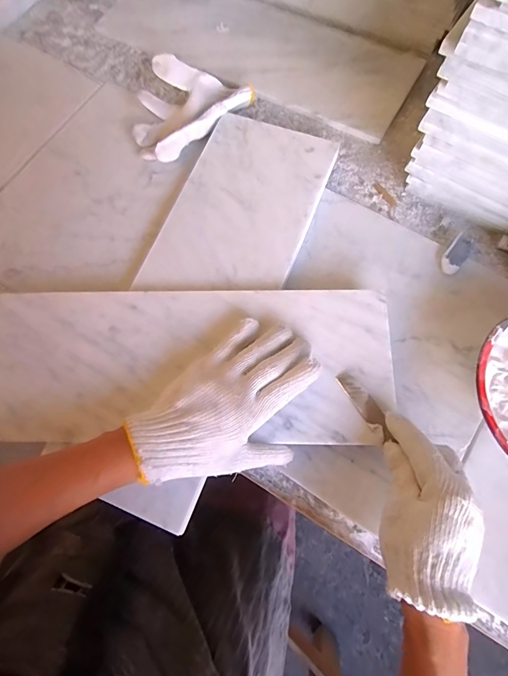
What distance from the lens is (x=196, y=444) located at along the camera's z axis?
304 mm

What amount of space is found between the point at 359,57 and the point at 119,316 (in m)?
0.490

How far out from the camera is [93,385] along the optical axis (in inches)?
14.50

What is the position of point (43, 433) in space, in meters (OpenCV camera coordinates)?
(-0.203, 0.092, 0.358)

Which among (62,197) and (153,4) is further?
(153,4)

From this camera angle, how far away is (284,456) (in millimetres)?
342

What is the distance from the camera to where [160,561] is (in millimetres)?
421

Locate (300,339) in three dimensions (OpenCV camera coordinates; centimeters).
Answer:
(4.4, 0.2, 35.5)

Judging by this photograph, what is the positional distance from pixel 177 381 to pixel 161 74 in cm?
38.9

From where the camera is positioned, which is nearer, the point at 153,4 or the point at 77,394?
the point at 77,394

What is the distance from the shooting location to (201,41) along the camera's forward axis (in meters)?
0.527

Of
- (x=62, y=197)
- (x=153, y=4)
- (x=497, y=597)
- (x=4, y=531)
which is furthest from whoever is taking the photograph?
(x=153, y=4)

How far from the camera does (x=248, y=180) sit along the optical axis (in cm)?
43.3

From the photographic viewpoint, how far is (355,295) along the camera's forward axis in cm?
37.6

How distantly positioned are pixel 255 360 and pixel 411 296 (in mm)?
196

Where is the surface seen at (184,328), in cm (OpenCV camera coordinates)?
(-7.0, -1.0, 37.3)

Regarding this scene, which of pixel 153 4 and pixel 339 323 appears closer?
pixel 339 323

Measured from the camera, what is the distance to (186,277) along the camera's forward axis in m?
0.400

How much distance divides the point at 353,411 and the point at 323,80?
450 millimetres

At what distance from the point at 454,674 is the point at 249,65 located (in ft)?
2.183

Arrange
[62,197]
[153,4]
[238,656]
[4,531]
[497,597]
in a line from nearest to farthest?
1. [4,531]
2. [497,597]
3. [238,656]
4. [62,197]
5. [153,4]

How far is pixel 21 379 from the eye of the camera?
37.8cm

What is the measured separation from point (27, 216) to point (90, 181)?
0.087 meters
